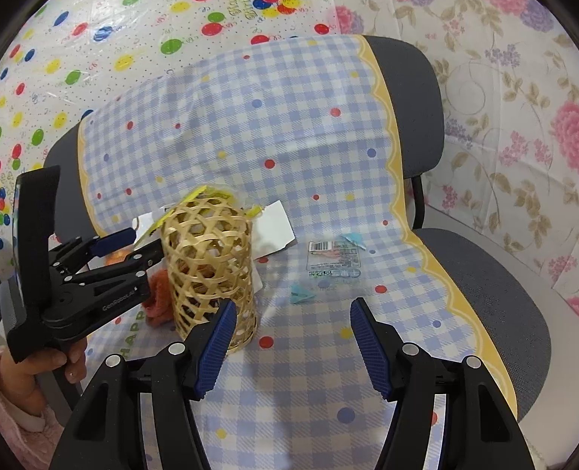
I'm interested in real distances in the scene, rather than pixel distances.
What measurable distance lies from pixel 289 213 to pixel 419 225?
0.25 meters

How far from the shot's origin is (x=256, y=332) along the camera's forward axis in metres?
0.23

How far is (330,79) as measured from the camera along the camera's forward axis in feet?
0.97

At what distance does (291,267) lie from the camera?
32.7 cm

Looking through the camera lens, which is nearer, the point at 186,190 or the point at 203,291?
the point at 203,291

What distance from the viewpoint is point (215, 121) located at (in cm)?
31.1

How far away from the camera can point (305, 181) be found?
35.7 cm

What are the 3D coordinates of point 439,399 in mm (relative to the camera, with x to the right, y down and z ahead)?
(130, 141, 130)

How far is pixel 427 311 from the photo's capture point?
0.22m

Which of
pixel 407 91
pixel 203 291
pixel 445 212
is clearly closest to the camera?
pixel 203 291

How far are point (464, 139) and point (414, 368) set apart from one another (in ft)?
1.58

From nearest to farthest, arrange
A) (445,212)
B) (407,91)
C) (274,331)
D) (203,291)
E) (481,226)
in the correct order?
1. (203,291)
2. (274,331)
3. (407,91)
4. (481,226)
5. (445,212)

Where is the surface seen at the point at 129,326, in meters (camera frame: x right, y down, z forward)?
(-0.240, 0.133, 0.265)

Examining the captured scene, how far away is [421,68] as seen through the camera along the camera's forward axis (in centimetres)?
27.4

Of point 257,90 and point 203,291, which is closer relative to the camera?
point 203,291

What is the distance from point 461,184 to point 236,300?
49.1 cm

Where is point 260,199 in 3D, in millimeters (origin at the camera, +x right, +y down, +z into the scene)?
(-46, -57, 368)

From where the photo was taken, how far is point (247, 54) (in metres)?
0.29

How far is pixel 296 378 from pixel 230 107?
1.186 feet

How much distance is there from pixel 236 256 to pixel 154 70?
0.54 metres

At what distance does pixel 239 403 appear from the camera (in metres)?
0.16

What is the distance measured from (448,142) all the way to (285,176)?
1.193ft

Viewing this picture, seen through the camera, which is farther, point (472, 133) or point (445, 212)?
point (445, 212)
